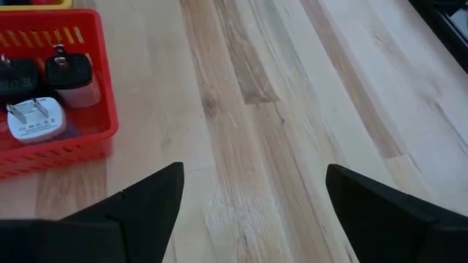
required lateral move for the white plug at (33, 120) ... Left.
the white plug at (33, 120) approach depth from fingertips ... 54mm.
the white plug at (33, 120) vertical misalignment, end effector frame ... Up: 9mm.
